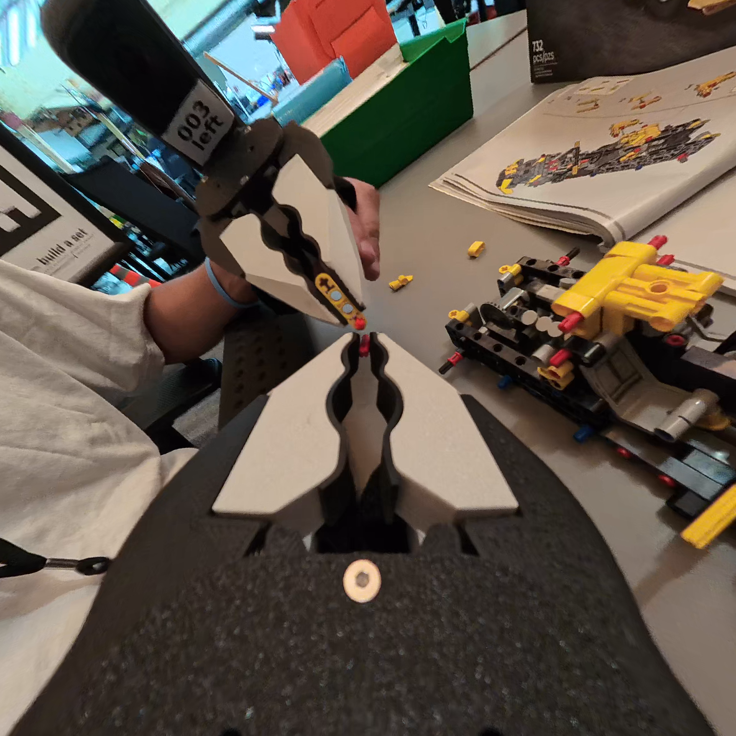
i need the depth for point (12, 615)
approx. 18.1 cm
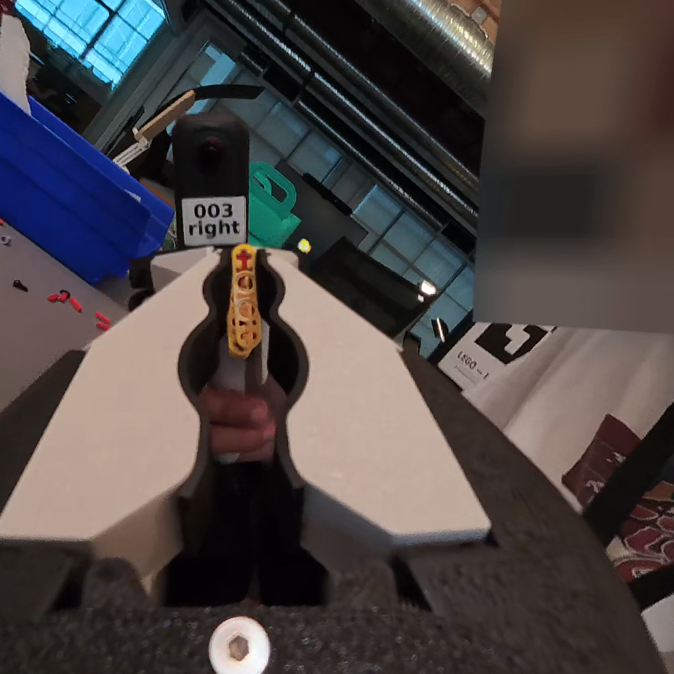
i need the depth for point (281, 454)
approx. 7.6 cm
